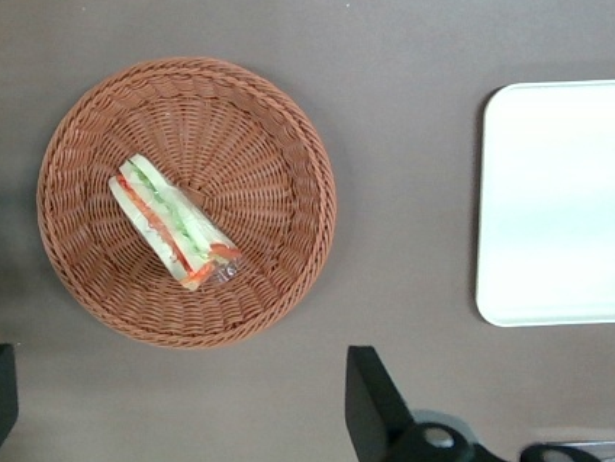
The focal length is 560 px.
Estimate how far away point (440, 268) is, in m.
0.615
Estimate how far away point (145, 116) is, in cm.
57.5
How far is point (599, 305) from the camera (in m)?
0.618
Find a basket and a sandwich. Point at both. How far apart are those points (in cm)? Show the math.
Basket: at (86, 122), depth ≈ 54.5 cm
Sandwich: at (176, 223), depth ≈ 50.9 cm
Difference in the image plane ≈ 13.0 cm
Depth difference = 54.5 − 50.9 = 3.6 cm
Distance = √(difference in the image plane² + depth difference²) = √(13.0² + 3.6²) = 13.5 cm
